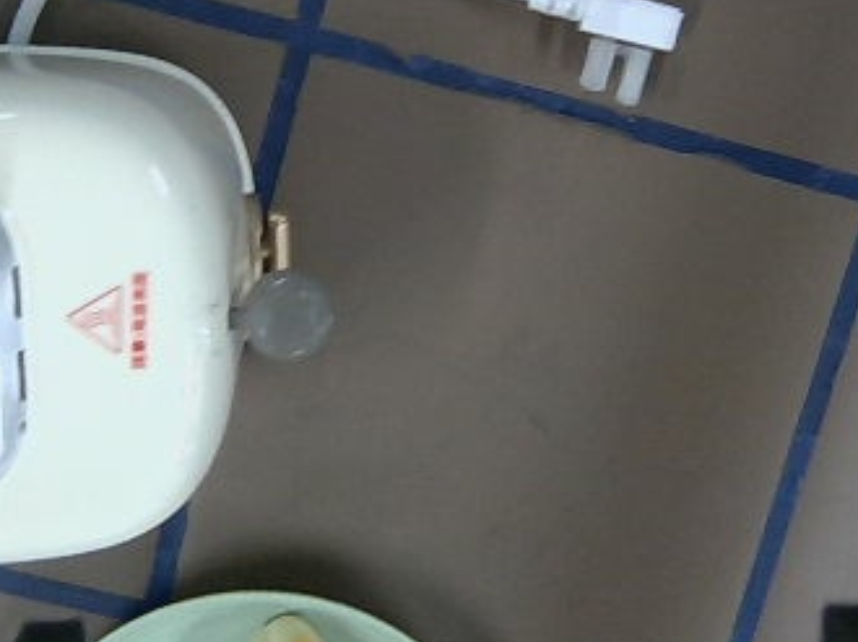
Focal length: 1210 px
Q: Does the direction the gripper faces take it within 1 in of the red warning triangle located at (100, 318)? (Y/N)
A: N.
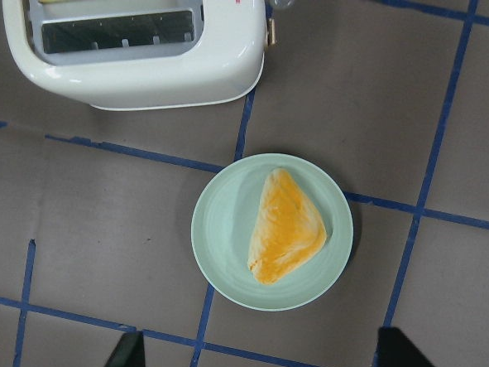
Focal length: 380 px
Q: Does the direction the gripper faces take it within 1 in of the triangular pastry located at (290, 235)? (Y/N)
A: N.
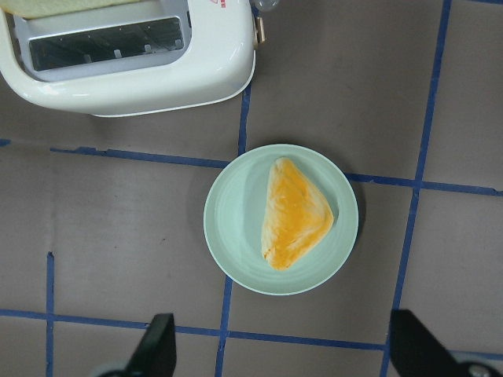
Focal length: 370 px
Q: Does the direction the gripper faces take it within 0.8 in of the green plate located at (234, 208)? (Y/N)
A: N.
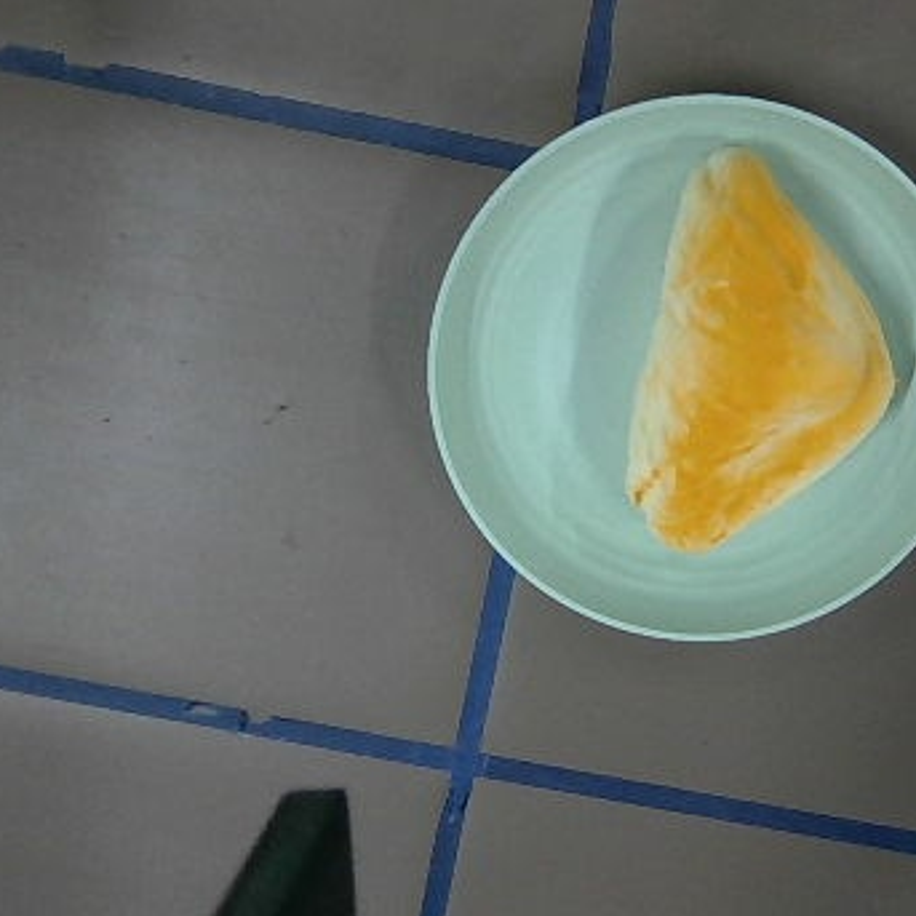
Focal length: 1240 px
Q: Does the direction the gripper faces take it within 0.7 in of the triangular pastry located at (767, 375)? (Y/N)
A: N.
